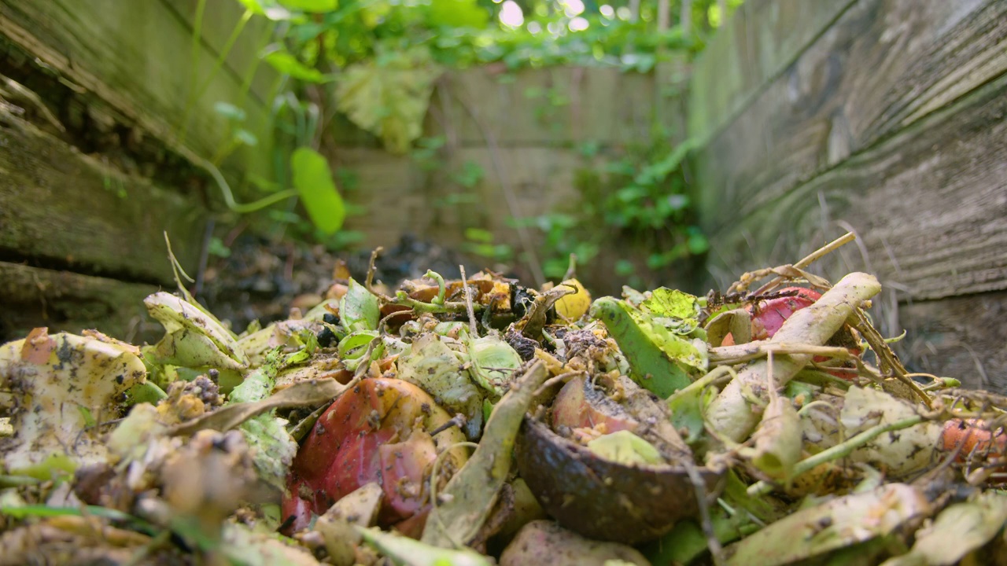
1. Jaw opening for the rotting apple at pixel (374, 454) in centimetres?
8.3 centimeters.
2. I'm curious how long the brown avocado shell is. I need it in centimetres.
8.6 centimeters.
